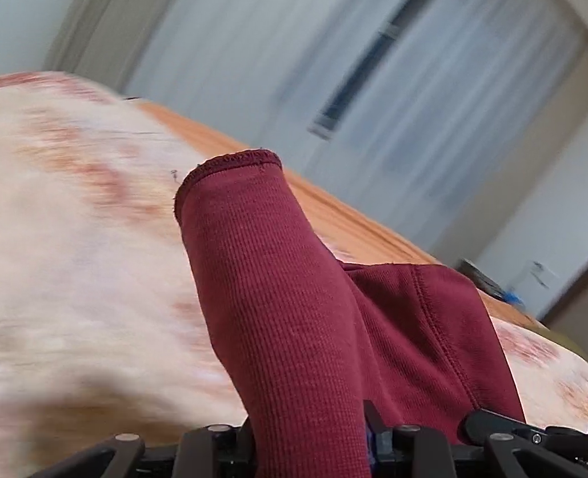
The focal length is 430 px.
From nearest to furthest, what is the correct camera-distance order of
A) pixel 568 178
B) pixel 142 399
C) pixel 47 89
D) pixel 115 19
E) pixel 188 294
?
pixel 142 399
pixel 188 294
pixel 47 89
pixel 115 19
pixel 568 178

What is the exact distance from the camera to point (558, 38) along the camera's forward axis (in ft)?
7.70

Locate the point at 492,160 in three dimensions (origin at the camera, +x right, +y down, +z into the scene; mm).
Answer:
(1347, -578, 2680)

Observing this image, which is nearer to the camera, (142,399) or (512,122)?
(142,399)

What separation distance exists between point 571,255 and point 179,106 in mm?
2491

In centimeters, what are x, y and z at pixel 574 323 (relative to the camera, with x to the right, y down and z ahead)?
(141.5, 37.4, 178.1)

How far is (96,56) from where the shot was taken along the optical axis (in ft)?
7.01

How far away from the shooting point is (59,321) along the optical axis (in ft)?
0.88

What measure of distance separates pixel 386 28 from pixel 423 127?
0.68 meters

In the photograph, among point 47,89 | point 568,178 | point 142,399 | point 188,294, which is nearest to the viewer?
point 142,399

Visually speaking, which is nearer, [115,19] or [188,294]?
[188,294]

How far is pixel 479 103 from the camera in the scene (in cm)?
252.0

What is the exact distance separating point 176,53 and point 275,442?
254.9 cm

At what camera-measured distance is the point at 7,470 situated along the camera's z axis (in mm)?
161

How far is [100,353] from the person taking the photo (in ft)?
0.89

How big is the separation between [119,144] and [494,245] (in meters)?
2.87

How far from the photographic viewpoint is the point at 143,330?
316 mm

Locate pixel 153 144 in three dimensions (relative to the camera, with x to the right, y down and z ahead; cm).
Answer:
(-19.3, -13.5, 55.8)

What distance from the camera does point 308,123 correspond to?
251.9 cm

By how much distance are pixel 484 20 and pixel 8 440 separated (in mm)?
2968

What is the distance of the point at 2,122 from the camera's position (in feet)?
1.25

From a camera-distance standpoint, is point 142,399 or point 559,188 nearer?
point 142,399

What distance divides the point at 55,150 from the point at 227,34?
2154 mm
